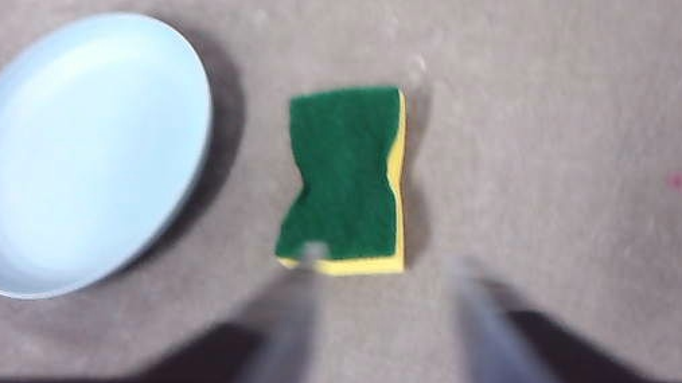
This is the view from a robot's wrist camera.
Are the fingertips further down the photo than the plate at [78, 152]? yes
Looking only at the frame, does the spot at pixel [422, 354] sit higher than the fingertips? no
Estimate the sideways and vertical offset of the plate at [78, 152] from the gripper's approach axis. 21.3 centimeters to the left, 8.4 centimeters down
